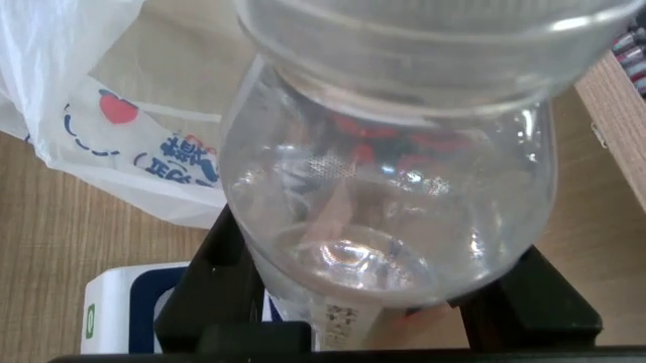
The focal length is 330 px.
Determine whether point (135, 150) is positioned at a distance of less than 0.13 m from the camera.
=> no
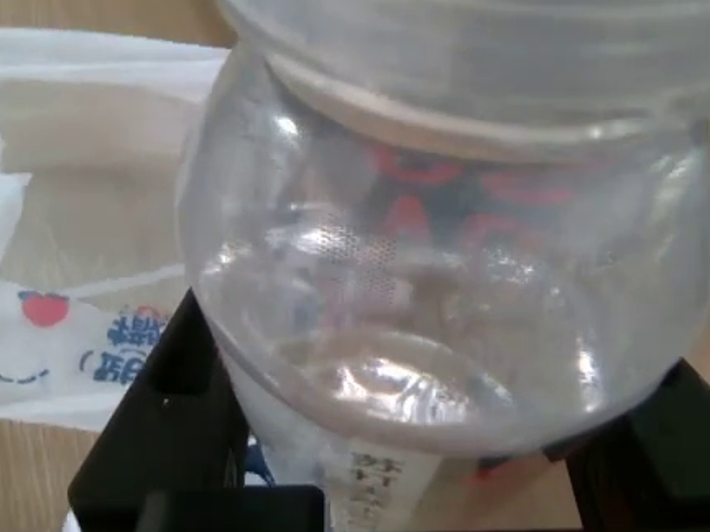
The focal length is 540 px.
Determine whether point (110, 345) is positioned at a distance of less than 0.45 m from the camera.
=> yes
